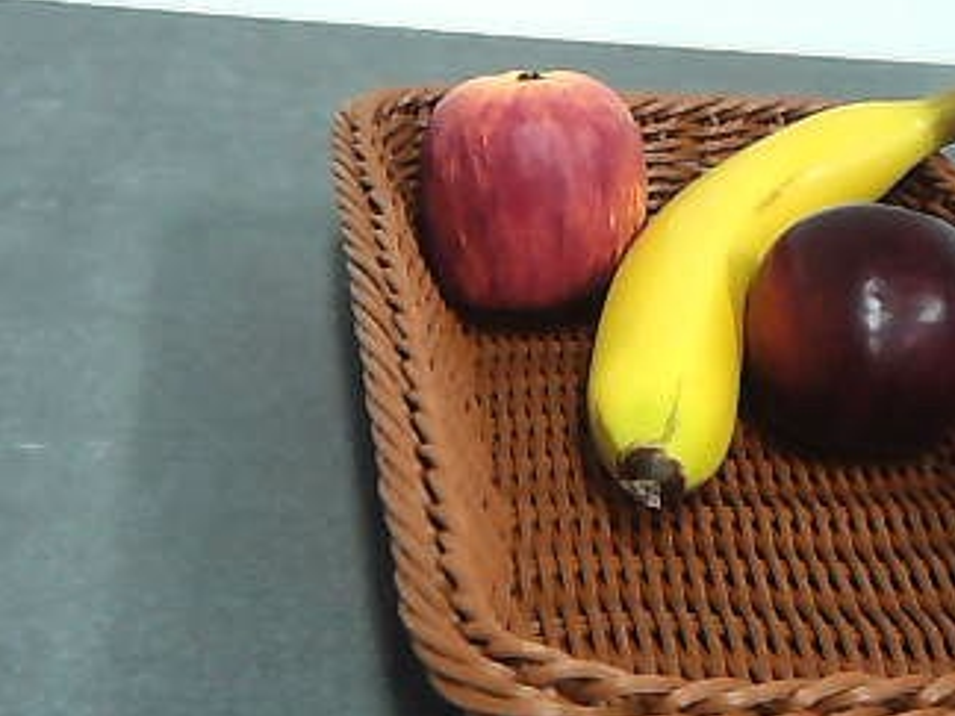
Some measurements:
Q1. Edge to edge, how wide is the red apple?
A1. Roughly 2.6 inches.

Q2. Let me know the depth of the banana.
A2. Roughly 14.5 inches.

